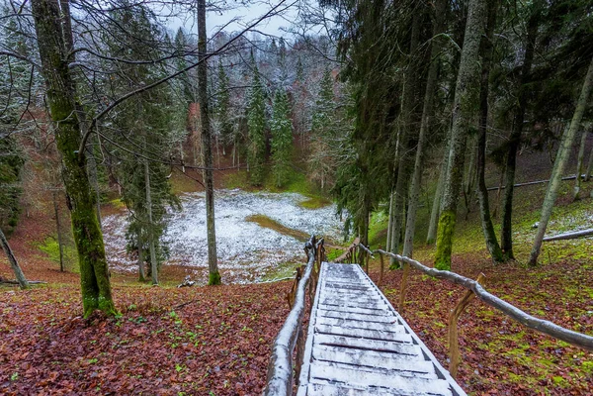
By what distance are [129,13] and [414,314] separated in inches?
280

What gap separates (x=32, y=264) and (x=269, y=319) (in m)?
19.1

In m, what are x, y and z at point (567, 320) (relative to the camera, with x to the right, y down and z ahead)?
(4.59, 2.06, 4.52)

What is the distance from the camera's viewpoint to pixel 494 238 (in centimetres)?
841

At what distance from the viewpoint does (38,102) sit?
17.1 feet

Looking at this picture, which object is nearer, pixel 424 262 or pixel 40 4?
pixel 40 4

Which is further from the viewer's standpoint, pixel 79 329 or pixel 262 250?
pixel 262 250

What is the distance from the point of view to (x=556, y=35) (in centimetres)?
761

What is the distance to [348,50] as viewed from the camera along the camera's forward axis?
1010 centimetres

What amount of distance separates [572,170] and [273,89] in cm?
2721

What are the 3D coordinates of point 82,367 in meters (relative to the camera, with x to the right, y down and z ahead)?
(-3.00, 2.38, 3.75)

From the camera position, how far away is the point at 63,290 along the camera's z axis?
927 centimetres

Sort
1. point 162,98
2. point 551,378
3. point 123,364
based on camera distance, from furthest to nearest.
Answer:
point 162,98 > point 123,364 > point 551,378

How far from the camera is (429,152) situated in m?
11.5

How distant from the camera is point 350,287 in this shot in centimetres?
577

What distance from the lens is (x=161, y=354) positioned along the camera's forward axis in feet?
13.8

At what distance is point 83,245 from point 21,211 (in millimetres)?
22942

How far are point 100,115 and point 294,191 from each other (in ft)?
131

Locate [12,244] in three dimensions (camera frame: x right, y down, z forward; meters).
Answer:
(-19.88, 3.21, 18.69)

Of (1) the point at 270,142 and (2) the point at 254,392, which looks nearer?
(2) the point at 254,392

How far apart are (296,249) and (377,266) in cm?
899

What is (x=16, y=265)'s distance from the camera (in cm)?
978

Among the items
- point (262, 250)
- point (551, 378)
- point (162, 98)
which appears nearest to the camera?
point (551, 378)
